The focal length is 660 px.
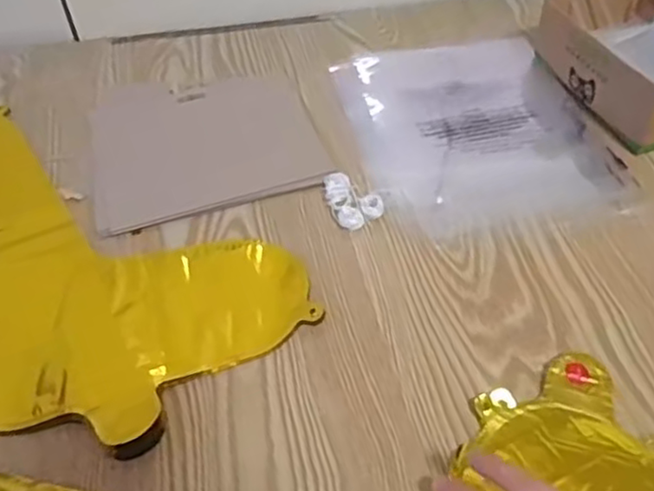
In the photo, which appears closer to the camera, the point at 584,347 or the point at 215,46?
the point at 584,347

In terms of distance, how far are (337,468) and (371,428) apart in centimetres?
3.2

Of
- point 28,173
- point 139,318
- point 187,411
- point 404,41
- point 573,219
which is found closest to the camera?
point 187,411

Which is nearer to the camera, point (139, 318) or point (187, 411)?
point (187, 411)

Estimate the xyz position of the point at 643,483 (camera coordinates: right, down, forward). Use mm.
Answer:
(185, 139, 389)

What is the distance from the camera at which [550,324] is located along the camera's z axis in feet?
1.54

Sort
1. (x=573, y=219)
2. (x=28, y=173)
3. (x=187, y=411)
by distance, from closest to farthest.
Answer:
(x=187, y=411) < (x=573, y=219) < (x=28, y=173)

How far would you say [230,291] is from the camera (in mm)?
499

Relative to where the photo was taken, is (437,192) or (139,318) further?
(437,192)

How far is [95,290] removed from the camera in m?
0.51

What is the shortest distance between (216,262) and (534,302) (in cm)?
24.1

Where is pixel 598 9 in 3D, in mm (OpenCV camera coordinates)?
(283, -246, 664)

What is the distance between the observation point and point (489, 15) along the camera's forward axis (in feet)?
2.52

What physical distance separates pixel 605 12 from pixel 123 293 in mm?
548

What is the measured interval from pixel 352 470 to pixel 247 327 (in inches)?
4.95

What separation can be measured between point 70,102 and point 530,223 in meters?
0.46

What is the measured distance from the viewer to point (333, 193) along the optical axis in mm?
559

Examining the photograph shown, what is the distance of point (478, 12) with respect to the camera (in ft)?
2.54

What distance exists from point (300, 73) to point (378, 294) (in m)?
0.30

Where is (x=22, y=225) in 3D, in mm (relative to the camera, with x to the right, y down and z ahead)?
(-245, -17, 551)

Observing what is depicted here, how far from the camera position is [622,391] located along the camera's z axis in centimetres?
43.2

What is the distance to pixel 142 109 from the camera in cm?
66.2

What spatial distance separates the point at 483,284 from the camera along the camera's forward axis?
1.629ft
